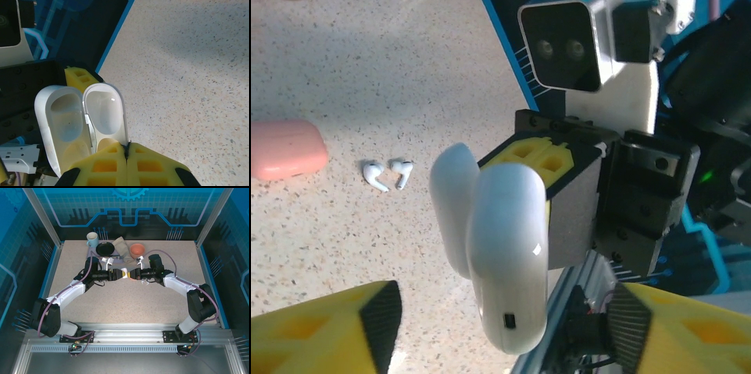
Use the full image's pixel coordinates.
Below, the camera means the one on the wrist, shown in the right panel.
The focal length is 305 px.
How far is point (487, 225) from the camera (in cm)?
7.3
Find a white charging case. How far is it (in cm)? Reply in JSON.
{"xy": [509, 248], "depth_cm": 7.3}
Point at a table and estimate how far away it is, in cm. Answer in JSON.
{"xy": [369, 62], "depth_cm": 34.6}
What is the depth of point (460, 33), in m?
0.532
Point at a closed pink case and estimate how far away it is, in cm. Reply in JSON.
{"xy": [283, 147], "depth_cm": 22.7}
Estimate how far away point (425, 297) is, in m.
0.313
